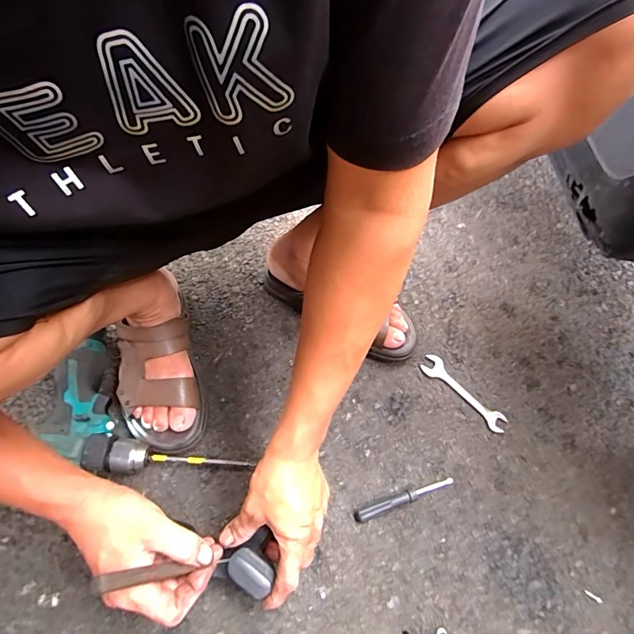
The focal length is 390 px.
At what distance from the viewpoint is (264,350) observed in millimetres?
581

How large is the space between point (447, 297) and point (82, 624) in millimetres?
625

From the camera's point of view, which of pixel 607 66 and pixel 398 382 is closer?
pixel 607 66

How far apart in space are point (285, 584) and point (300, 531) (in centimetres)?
5.5

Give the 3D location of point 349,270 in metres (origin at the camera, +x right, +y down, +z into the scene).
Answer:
(0.024, -0.034, 0.286)

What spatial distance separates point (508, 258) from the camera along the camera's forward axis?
69.8 centimetres

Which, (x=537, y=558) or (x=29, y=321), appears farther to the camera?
(x=537, y=558)

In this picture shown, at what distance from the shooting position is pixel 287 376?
1.859 feet

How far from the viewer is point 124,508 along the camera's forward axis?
332 millimetres

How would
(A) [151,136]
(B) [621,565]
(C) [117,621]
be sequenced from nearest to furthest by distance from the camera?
1. (A) [151,136]
2. (C) [117,621]
3. (B) [621,565]

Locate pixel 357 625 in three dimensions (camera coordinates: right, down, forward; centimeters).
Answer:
(4.3, 33.3, 42.3)

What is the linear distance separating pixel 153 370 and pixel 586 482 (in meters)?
0.579

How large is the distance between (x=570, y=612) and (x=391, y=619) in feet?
0.663

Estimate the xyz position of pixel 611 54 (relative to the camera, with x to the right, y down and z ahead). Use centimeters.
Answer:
(19.8, -17.6, 26.3)

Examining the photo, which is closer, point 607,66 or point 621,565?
point 607,66

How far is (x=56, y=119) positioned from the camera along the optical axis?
178 millimetres

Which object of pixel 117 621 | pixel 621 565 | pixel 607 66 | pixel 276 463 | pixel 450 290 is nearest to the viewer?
pixel 607 66

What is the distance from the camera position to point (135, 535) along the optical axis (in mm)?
320

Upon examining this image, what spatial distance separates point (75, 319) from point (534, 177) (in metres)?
0.868

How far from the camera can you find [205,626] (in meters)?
0.416

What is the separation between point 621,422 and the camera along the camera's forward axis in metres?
0.558

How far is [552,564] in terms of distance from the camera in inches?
18.14

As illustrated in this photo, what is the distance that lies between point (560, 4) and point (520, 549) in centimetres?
53.3
